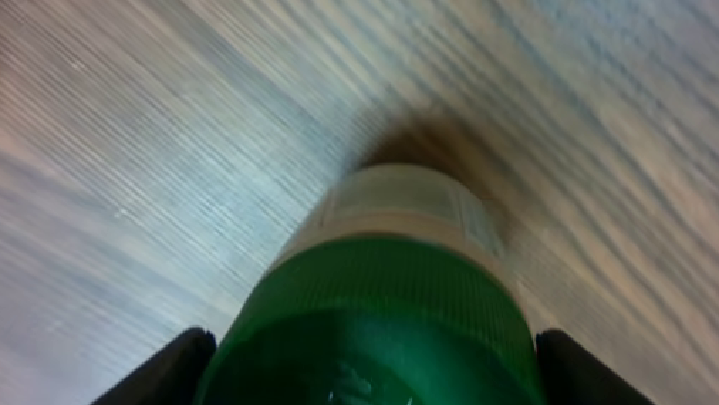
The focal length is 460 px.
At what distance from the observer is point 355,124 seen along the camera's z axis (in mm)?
158

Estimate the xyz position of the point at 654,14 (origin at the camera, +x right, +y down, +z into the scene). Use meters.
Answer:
(0.084, -0.054, 0.124)

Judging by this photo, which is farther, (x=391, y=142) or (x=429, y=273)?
(x=391, y=142)

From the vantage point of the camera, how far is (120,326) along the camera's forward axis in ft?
0.740

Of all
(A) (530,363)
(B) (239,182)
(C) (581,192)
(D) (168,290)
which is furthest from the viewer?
(D) (168,290)

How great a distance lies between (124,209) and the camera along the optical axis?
7.69 inches

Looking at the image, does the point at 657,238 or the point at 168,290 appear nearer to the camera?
the point at 657,238

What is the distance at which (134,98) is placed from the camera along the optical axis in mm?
172

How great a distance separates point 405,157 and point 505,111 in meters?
0.036

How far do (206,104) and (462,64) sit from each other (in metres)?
0.091

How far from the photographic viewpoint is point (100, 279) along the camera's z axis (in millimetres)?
215

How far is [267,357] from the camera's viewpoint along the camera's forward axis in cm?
7.7

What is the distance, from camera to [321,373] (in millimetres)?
76

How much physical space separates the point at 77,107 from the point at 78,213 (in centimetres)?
4.8

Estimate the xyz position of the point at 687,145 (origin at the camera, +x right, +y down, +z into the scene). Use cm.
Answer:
(10.3, -1.8, 13.7)

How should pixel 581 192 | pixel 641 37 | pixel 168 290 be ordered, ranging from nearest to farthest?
pixel 641 37
pixel 581 192
pixel 168 290

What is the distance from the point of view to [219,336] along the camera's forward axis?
214mm

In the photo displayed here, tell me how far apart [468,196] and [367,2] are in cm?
7.0

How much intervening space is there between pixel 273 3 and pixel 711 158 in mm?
147

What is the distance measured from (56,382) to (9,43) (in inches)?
6.94

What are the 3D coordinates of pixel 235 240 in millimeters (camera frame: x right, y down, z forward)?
(-50, 15, 190)

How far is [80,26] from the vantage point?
0.541 ft

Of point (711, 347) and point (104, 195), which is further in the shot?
point (104, 195)
